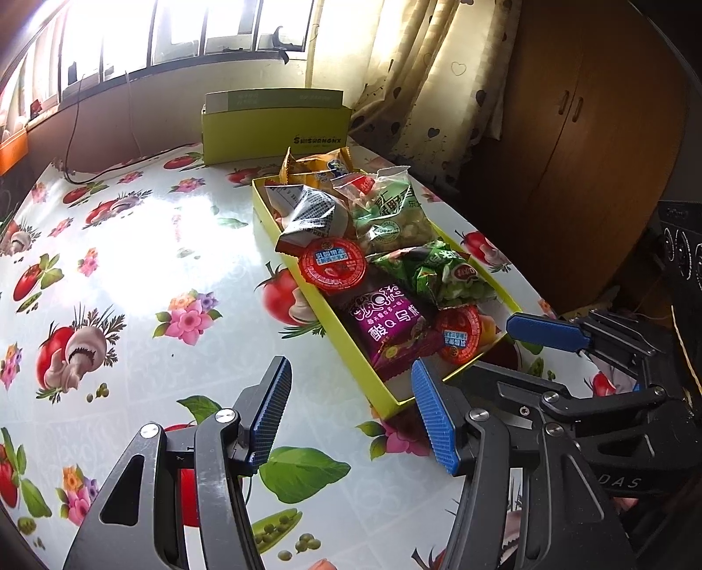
**Question:** If I'm setting the yellow-green box near x=247, y=133 down, will it need less room than the red cup lid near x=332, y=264?
**Answer:** no

**Question:** With the red cup lid in the right hand and the yellow-green box near x=247, y=133 in the left, each pinched across its width, which hand has the larger gap between its fingers, right arm or left arm?
**Answer:** left arm

